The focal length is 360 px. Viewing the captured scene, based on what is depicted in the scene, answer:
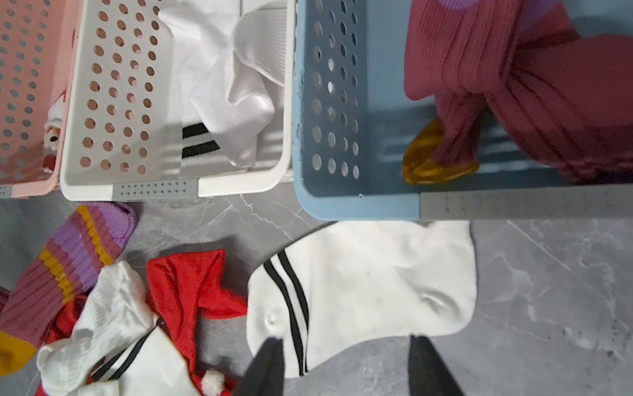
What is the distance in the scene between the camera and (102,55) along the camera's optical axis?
30.5 centimetres

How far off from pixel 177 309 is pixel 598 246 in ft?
0.982

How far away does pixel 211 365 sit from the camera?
314 mm

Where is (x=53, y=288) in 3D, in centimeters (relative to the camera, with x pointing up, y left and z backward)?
(-8.2, 26.5, -38.8)

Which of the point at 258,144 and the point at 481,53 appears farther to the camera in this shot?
the point at 258,144

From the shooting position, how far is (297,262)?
0.912 feet

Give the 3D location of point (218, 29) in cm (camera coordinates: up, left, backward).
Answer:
(15.0, 9.2, -32.7)

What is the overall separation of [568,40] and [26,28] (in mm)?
559

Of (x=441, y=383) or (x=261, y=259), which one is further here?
(x=261, y=259)

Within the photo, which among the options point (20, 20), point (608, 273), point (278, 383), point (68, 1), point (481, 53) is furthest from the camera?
point (68, 1)

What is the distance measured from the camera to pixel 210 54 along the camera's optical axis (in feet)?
1.072

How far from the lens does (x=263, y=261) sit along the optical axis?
0.978 feet

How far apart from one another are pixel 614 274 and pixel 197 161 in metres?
0.309

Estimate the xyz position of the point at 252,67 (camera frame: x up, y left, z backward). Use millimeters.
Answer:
(94, 48, -264)

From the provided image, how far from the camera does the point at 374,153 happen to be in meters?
0.252

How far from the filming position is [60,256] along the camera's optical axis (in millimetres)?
398

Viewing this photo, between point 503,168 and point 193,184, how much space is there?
0.623 feet

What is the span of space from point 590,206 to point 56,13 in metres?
0.588

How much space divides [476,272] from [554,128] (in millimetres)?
95

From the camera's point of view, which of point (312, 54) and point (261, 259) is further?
point (261, 259)

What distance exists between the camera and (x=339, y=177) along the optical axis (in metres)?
0.217

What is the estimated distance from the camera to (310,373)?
270 mm

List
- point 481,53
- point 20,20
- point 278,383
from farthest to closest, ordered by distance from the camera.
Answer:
point 20,20
point 481,53
point 278,383
